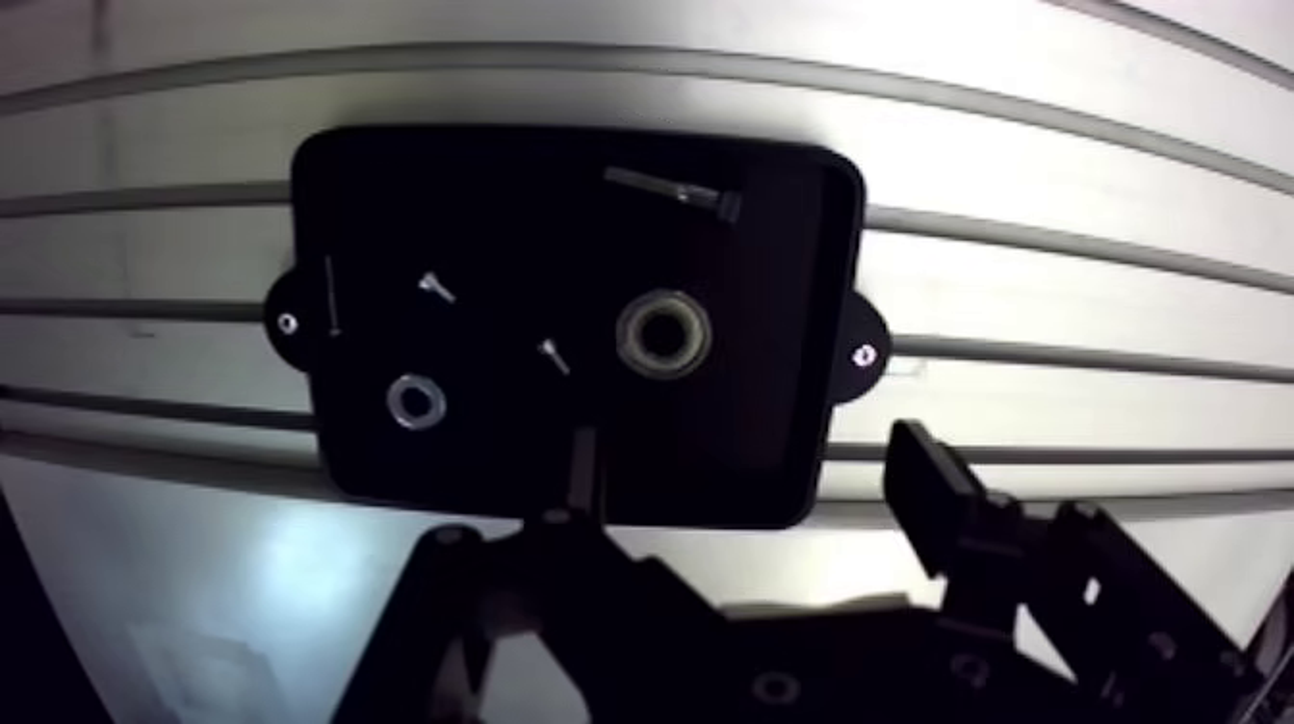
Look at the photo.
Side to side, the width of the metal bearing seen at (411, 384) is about 2.3 cm.
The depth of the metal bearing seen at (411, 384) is 27.9 cm.
